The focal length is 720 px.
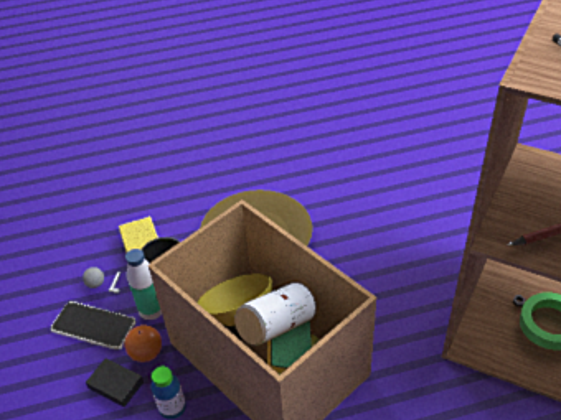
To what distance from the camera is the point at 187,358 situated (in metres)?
1.25

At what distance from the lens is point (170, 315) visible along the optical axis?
1182 mm

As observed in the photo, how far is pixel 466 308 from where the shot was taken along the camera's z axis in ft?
4.20

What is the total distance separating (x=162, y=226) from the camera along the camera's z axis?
1.49 meters

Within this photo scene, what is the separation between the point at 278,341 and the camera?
44.75 inches

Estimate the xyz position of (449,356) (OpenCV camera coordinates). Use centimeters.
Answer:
(29.2, 25.4, 122.1)

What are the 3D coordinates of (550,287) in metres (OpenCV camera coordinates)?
(0.498, 0.145, 1.312)

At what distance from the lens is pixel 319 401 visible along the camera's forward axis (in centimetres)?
110.5

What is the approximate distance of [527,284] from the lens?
51.99 inches

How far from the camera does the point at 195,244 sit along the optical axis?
1173 mm

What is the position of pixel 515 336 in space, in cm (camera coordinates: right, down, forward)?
(41.2, 22.4, 124.2)

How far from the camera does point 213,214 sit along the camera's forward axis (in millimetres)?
1479
